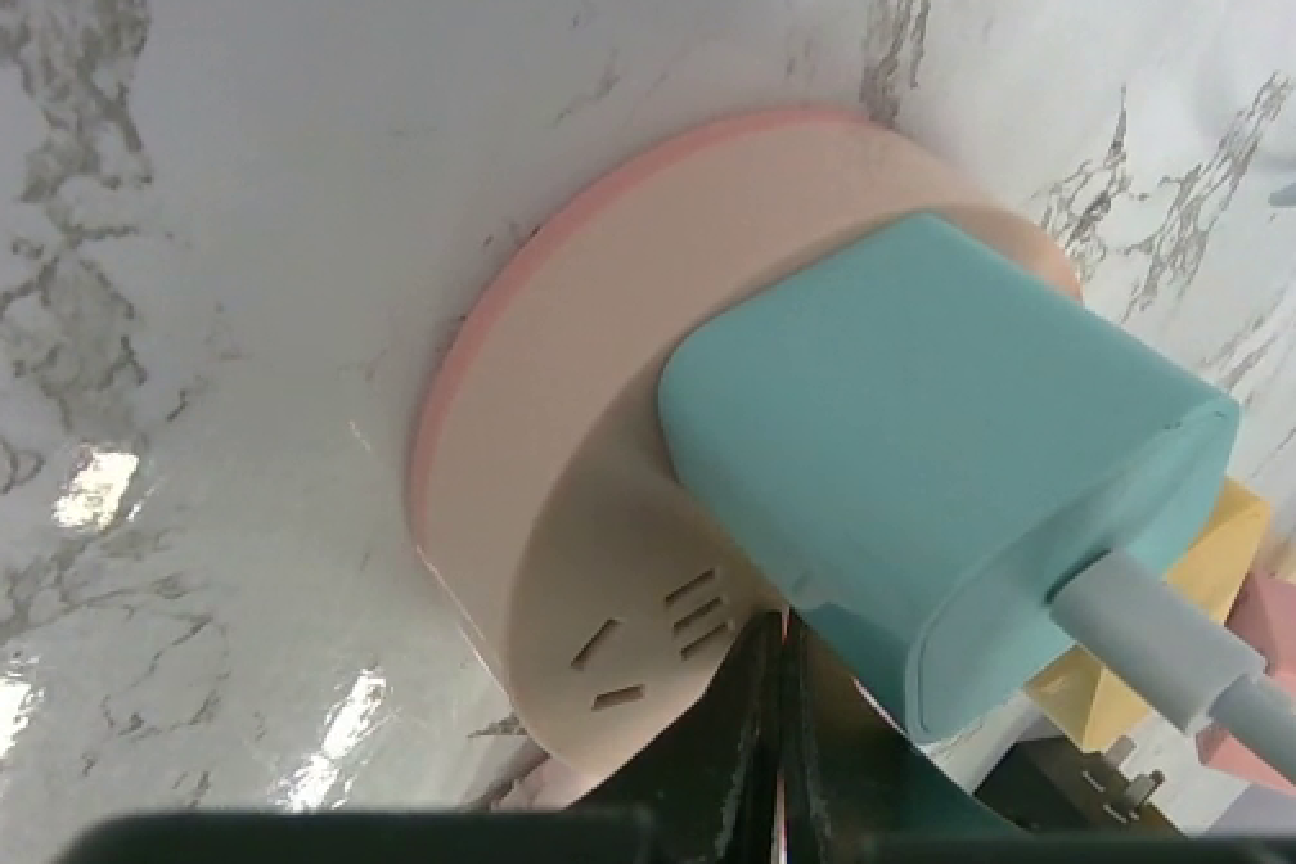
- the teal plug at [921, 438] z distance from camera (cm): 9.2
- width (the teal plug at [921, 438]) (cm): 4.0
